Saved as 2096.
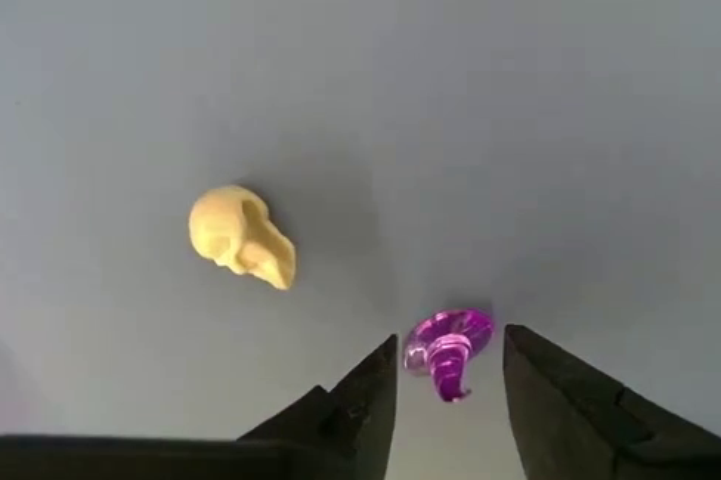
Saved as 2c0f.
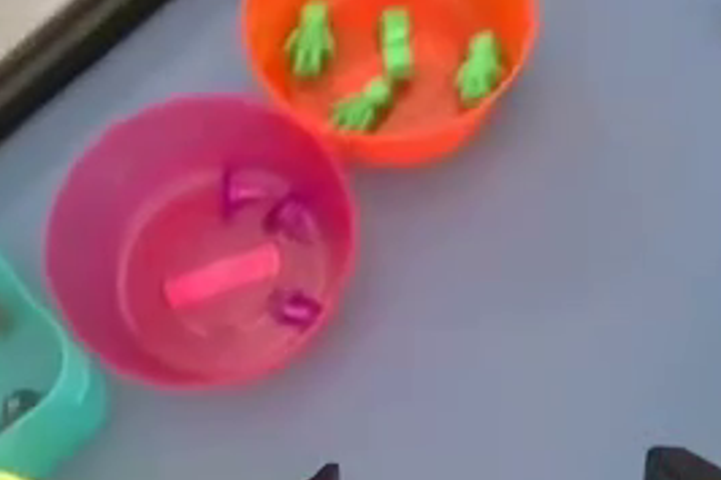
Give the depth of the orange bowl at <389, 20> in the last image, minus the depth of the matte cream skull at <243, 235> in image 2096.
286 millimetres

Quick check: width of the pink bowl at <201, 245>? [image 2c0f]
119 millimetres

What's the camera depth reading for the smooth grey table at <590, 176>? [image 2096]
98 millimetres

